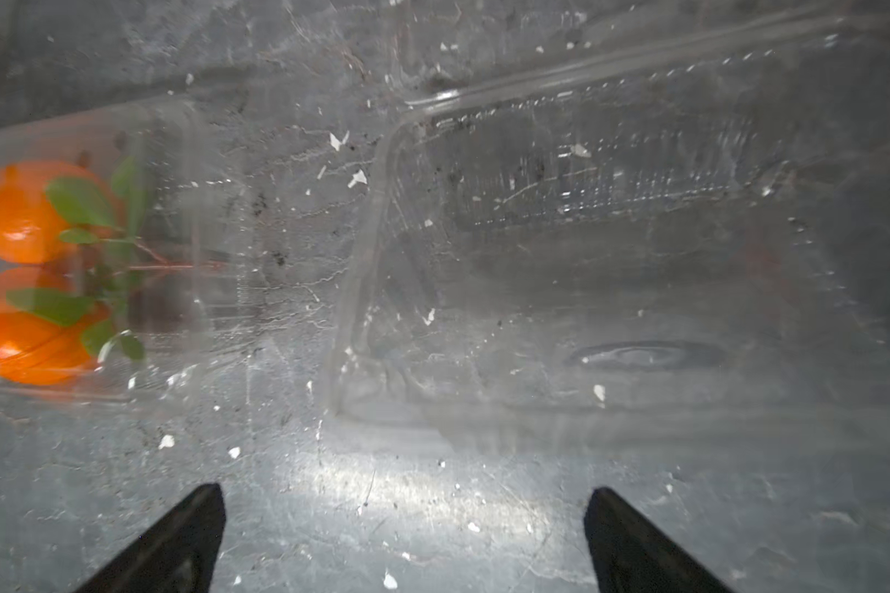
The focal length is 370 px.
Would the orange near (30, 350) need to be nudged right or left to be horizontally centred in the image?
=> right
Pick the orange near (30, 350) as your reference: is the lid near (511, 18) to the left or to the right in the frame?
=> right
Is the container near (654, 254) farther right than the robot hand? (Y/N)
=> Y
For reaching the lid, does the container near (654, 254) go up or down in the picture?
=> up
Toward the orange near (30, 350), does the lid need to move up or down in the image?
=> down
